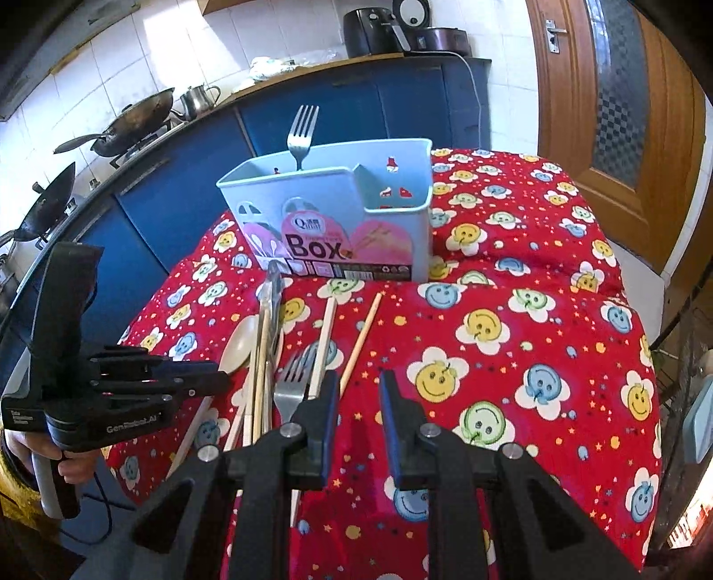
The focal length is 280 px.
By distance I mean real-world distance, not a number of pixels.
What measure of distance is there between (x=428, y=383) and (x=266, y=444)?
0.121 metres

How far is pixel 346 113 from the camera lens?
697 mm

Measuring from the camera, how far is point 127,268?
1.787 ft

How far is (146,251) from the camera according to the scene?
56.5 cm

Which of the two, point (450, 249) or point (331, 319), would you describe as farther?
point (450, 249)

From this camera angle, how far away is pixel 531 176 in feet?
1.019

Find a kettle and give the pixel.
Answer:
(198, 98)

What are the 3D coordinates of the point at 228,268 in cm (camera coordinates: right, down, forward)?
(-16.0, -5.1, 31.2)

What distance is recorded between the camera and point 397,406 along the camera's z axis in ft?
0.307

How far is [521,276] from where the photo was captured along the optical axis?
21.7 centimetres

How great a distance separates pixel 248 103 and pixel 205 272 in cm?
53.4

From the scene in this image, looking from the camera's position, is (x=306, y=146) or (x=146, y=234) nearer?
(x=306, y=146)

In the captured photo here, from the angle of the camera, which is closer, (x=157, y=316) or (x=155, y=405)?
(x=155, y=405)

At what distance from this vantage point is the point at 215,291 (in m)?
0.289

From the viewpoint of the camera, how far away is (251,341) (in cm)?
22.7

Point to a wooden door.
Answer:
[624,111]

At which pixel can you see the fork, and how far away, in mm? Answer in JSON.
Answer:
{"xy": [292, 383], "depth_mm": 185}

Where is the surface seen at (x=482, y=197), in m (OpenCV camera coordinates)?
(0.152, -0.136, 0.287)

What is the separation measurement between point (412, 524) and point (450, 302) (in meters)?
0.157

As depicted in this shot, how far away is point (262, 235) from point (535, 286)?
25.4 centimetres
